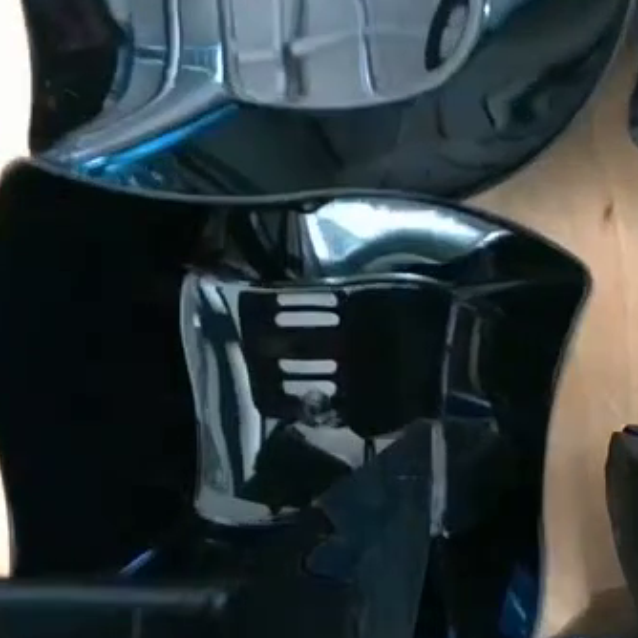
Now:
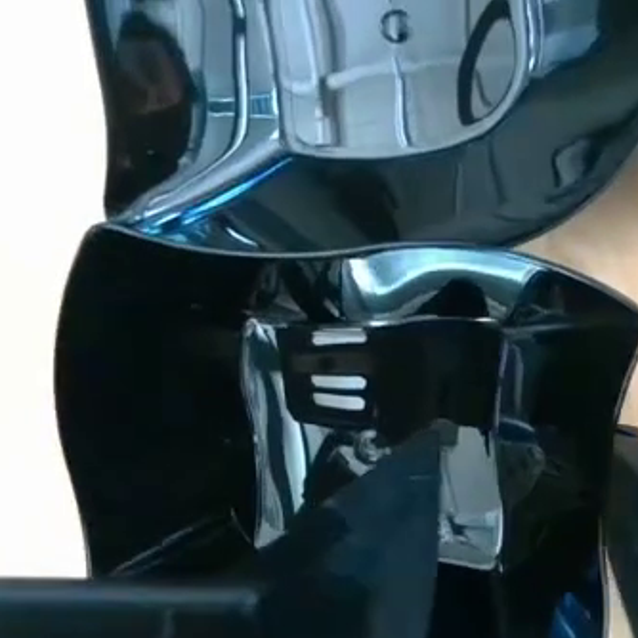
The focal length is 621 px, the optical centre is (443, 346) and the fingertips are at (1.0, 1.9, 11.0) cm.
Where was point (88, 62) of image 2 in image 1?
[13, 0]
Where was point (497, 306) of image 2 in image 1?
[448, 265]
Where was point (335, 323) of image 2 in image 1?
[287, 283]
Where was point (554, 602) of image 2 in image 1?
[507, 582]
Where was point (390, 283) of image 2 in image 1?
[343, 240]
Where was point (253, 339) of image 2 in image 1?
[195, 295]
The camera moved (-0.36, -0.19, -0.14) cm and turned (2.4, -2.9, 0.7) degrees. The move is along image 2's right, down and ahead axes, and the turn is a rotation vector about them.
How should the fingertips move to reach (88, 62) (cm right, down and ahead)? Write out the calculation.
Same point in image 1: (13, 0)
Lens distortion: small, but the shift is too small to rely on once the turn is undone
Depth by eye ≈ 11.0 cm
Right of the camera = (x − centre x) × depth / focal length = (88 − 443) × 11.0 / 621 = -6.3 cm
Down from the camera = (y − centre y) × depth / focal length = (62 − 346) × 11.0 / 621 = -5.0 cm
Offset = (right, down, depth) − fingertips = (-6.3, -5.0, 11.0) − (1.0, 1.9, 11.0) = (-7.3, -6.9, 0.0) cm
Would closing now pinch that exact spot? no
